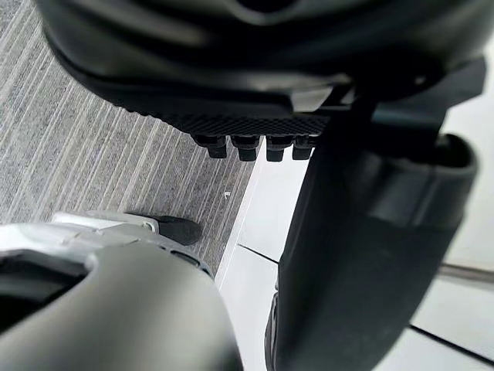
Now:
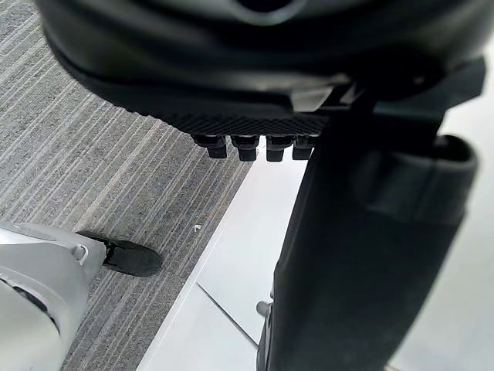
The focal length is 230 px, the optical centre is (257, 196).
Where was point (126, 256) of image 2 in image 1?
[170, 229]
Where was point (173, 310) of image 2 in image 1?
[220, 271]
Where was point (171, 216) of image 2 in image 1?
[201, 187]
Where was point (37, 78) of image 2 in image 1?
[44, 71]
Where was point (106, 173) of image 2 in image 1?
[132, 156]
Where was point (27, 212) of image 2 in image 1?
[72, 203]
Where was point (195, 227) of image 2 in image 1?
[225, 194]
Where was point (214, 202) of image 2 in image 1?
[238, 168]
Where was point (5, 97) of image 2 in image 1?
[20, 96]
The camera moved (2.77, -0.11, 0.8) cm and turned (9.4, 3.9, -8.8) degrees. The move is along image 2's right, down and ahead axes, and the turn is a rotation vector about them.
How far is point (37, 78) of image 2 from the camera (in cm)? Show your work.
Match in image 1: (44, 71)
Lens distortion: small
With the camera's turn undone = (44, 71) rotated by (-9.4, -3.9, 8.8) degrees = (52, 80)
Disparity in x = 52 - 37 = 15 px
Pixels from centre = 52 - 257 = -205 px
Depth = (focal length · move right - pixels from centre · move ahead) / disparity = (230 · 2.77 - (-205) · 0.8) / 15 = (637.1 - (-164)) / 15 = 801.1 / 15 = 53.4 cm
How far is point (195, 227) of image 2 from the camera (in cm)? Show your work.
Match in image 1: (225, 194)
Lens distortion: small
With the camera's turn undone = (225, 194) rotated by (-9.4, -3.9, 8.8) degrees = (206, 226)
Disparity in x = 206 - 195 = 11 px
Pixels from centre = 206 - 257 = -51 px
Depth = (focal length · move right - pixels from centre · move ahead) / disparity = (230 · 2.77 - (-51) · 0.8) / 11 = (637.1 - (-40.8)) / 11 = 677.9 / 11 = 61.6 cm
